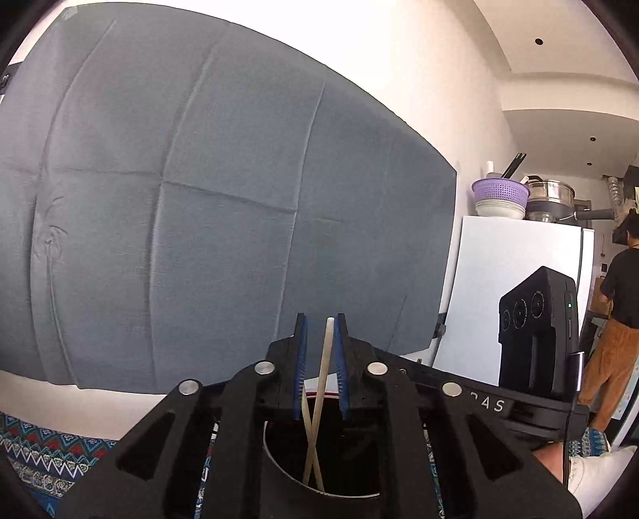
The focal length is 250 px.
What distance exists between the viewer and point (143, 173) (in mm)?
238

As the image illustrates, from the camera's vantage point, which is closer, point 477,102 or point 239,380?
point 239,380

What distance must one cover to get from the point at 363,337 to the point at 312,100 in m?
0.491

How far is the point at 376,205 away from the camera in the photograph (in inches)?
19.29

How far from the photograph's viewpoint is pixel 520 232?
59.4 cm

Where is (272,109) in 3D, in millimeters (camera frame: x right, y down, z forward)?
(-71, -234, 329)

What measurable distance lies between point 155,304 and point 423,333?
2.368ft

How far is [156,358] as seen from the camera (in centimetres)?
27.5

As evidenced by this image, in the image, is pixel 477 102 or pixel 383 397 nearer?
pixel 383 397

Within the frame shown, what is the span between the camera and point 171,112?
0.796ft

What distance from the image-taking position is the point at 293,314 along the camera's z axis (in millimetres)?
402

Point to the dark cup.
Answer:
(280,471)

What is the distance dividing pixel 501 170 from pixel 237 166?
152.0 cm

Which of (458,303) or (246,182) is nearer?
(246,182)

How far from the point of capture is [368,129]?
17.72 inches

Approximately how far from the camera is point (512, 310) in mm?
147

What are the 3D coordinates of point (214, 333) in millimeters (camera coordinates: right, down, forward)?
(-151, 108, 325)

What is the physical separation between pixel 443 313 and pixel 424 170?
50.1 centimetres
